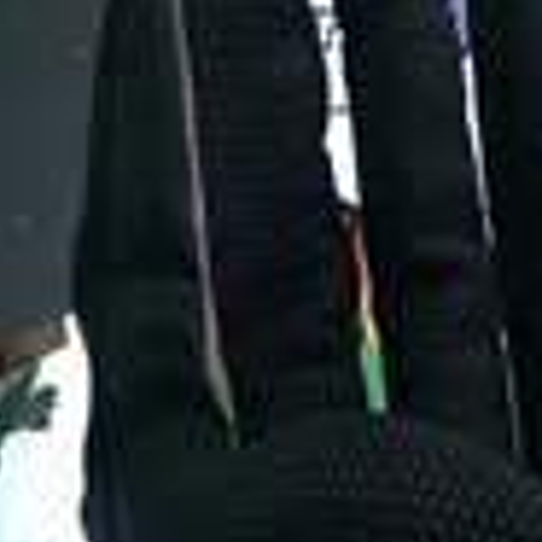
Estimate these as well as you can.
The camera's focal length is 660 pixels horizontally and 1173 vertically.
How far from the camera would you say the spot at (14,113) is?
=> 11.3in
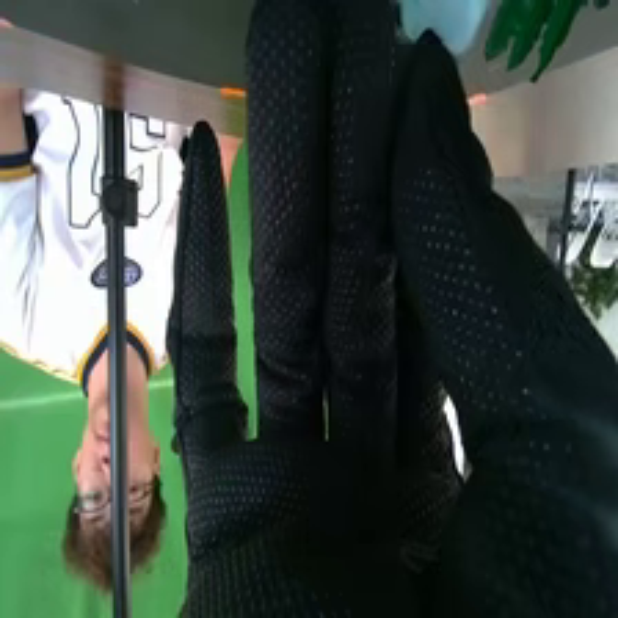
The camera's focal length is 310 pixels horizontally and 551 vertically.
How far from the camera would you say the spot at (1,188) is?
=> 23.2in
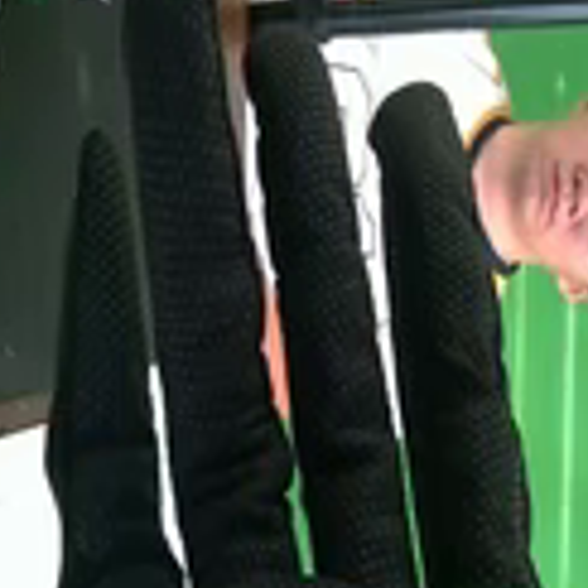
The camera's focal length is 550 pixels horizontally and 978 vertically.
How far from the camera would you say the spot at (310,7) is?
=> 19.9in
